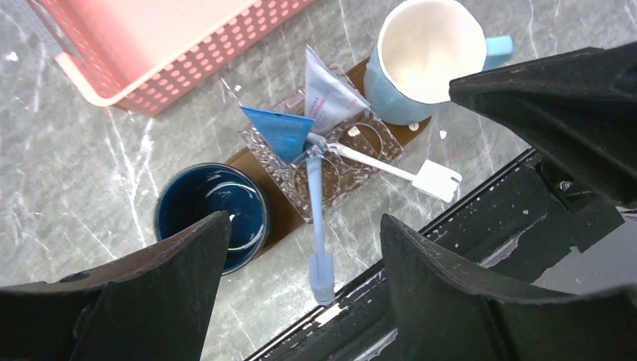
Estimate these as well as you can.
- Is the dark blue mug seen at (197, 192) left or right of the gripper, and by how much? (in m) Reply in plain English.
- Centering the tool tip on the dark blue mug seen at (197, 192) calls for a sideways translation of 0.107 meters left.
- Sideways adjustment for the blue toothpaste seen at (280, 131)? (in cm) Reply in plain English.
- For the fingers to line up with the blue toothpaste seen at (280, 131), the hand should shift 2.0 centimeters left.
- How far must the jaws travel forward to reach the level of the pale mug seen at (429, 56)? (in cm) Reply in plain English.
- The forward offset of the pale mug seen at (429, 56) from the gripper's fingertips along the approach axis is 15.3 centimeters.
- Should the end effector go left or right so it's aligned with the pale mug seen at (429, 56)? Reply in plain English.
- Aligning the TCP with the pale mug seen at (429, 56) requires a shift to the right.
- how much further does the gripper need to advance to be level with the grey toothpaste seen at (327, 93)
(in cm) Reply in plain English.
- The approach depth from the fingertips to the grey toothpaste seen at (327, 93) is about 9.3 centimeters.
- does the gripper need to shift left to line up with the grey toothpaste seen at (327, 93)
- no
